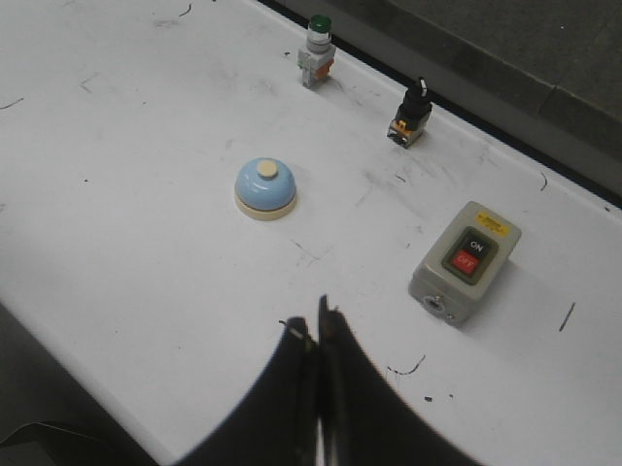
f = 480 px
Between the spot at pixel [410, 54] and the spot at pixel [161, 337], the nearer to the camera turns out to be the spot at pixel [161, 337].
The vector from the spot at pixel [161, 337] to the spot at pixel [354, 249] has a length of 19 centimeters.
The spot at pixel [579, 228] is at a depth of 50 centimeters.
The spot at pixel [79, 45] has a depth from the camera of 58 centimeters.
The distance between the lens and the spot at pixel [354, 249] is 46 centimeters.
